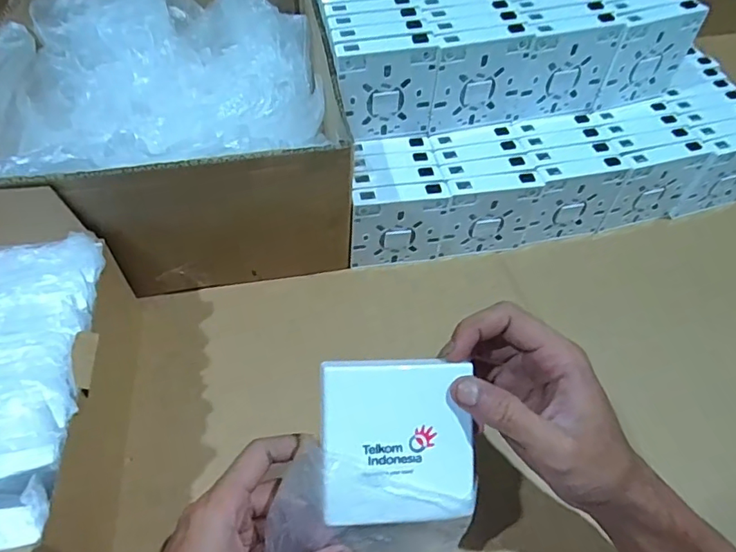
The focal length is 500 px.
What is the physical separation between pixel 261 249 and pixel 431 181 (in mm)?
163

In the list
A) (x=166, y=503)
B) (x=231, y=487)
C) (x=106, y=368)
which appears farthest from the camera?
(x=106, y=368)

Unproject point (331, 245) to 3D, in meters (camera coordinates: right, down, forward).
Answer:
(-0.034, -0.027, 0.451)

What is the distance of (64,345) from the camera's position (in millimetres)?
312

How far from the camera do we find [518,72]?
1.510 ft

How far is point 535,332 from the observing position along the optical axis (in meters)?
0.292

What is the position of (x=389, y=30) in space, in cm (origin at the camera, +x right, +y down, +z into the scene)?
(1.8, -20.9, 42.9)

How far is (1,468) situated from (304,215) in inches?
10.38

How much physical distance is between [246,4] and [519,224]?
34.9 centimetres

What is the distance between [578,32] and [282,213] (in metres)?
0.303

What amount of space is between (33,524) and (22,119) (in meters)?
0.356

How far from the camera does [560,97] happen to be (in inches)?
19.57

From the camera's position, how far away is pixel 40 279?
342mm

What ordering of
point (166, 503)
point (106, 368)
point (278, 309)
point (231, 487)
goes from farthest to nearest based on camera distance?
point (278, 309), point (106, 368), point (166, 503), point (231, 487)

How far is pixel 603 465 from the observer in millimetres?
270

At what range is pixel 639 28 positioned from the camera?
45.8 centimetres

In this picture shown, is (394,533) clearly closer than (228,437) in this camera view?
Yes

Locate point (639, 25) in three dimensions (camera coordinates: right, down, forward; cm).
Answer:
(23.8, -22.0, 45.5)

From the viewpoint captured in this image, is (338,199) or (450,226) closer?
(338,199)

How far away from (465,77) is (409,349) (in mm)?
248

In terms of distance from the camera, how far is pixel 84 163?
0.350 meters

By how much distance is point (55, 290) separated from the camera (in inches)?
13.56
